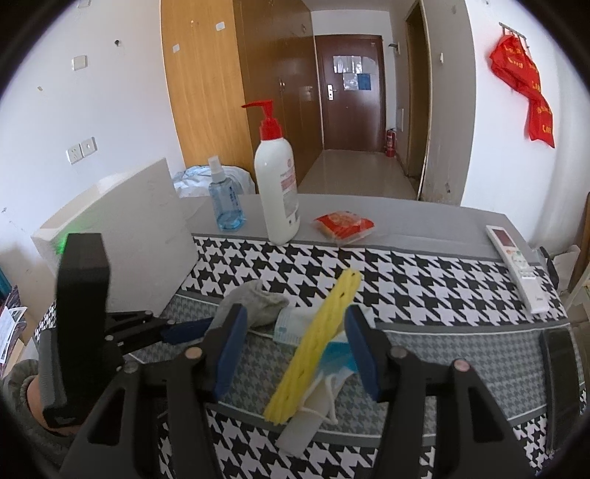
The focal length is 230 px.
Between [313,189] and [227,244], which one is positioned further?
[313,189]

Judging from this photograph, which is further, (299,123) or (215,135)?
(299,123)

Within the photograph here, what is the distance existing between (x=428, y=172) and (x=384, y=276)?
185.8 cm

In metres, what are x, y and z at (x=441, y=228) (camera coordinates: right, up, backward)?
(0.247, 0.037, -0.323)

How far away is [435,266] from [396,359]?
247 millimetres

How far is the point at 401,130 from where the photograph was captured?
2560mm

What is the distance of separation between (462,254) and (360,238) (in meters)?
0.16

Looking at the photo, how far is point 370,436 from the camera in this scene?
12.6 cm

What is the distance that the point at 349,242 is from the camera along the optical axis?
303 millimetres

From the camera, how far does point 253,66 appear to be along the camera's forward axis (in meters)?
1.08

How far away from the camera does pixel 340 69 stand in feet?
8.55

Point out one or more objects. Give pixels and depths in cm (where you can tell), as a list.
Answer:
- yellow sleeve [317, 345]: 12.9 cm
- red snack packet [345, 225]: 31.2 cm
- small clear blue spray bottle [226, 201]
- white remote control [516, 264]

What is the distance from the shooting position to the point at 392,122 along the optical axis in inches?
115.95

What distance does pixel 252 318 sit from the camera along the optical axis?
8.05 inches

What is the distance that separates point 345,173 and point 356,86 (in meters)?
1.64

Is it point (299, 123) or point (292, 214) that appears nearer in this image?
point (292, 214)

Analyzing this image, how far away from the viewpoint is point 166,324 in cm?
17.1

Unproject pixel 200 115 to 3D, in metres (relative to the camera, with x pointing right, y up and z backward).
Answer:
(-0.629, 0.898, -1.204)
